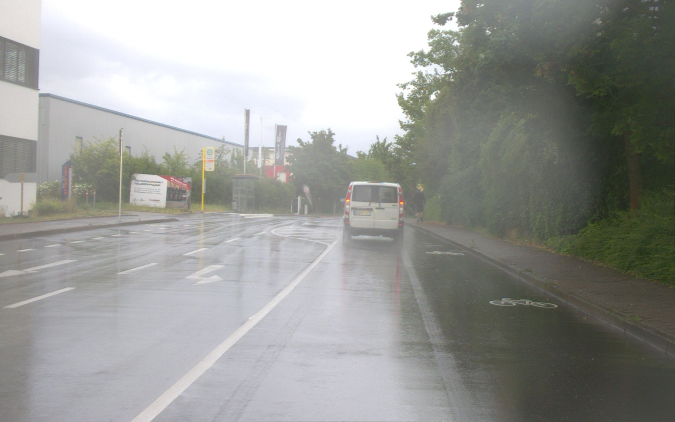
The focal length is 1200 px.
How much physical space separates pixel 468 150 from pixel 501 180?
5948mm

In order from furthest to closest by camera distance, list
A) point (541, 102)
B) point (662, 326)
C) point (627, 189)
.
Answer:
point (627, 189) → point (541, 102) → point (662, 326)

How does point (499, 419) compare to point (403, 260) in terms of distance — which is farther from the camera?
point (403, 260)

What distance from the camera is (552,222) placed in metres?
33.7

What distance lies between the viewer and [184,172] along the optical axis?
75.4m

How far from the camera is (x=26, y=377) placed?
9561 millimetres

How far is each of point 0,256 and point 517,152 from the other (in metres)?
17.7

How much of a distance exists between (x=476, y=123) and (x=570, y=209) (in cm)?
1947

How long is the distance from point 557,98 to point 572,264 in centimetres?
363

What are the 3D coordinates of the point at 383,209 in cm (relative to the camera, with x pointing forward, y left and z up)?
(3555, -143, -8)

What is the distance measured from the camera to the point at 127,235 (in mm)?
34117

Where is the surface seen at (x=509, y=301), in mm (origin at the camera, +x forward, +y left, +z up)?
(18426, -2674, -1444)

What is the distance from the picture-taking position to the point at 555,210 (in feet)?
108

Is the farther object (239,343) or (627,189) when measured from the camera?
(627,189)

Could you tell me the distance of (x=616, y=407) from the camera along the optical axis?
363 inches

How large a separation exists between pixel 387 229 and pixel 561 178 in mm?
5875

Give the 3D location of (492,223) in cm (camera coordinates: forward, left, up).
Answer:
(4689, -612, -64)

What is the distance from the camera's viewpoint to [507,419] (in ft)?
27.8

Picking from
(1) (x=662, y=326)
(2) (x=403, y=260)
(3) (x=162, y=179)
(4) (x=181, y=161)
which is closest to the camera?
(1) (x=662, y=326)

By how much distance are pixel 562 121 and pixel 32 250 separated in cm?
1175

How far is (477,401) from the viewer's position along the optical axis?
9140mm

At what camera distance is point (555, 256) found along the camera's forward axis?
28628 millimetres

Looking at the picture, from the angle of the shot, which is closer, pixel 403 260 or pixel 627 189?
pixel 627 189
